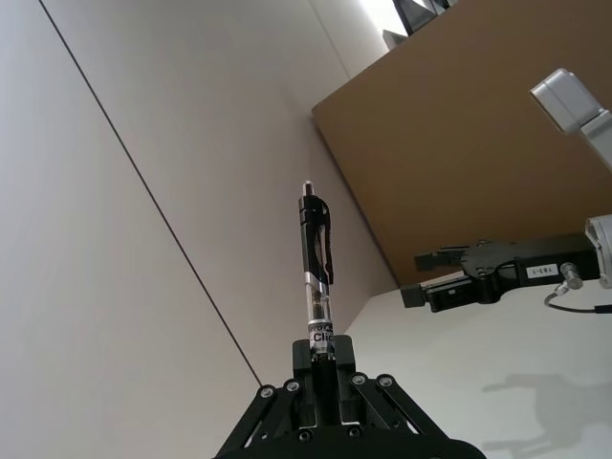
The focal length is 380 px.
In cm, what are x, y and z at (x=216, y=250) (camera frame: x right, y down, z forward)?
(-15.3, 4.4, 63.7)

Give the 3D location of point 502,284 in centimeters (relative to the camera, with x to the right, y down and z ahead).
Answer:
(15.7, 4.9, 30.1)

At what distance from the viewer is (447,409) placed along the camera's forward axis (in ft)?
1.491

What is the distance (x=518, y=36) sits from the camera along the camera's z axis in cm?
70.2

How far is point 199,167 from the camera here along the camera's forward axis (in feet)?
2.184

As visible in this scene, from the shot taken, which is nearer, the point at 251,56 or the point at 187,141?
the point at 187,141

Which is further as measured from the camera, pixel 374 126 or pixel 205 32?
pixel 374 126

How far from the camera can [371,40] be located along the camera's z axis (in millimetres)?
1542

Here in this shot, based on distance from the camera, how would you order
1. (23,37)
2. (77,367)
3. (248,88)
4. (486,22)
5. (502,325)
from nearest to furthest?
(77,367)
(23,37)
(502,325)
(486,22)
(248,88)

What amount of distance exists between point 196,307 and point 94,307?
0.481 ft

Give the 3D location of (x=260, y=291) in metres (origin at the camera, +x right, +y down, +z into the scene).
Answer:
(-0.084, 0.121, 0.680)

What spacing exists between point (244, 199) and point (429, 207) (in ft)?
1.442

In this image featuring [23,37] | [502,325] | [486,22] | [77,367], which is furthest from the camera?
[486,22]

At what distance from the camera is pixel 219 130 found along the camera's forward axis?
2.406 ft

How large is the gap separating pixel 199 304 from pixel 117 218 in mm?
174

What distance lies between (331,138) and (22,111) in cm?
65.0

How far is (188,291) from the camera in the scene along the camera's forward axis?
0.571 metres

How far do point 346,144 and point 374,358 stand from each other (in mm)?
521

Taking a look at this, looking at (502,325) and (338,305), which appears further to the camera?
(338,305)

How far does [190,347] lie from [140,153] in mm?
306

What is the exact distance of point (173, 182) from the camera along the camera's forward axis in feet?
2.014

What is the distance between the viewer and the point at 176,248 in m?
0.580

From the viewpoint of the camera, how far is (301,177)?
89.0cm
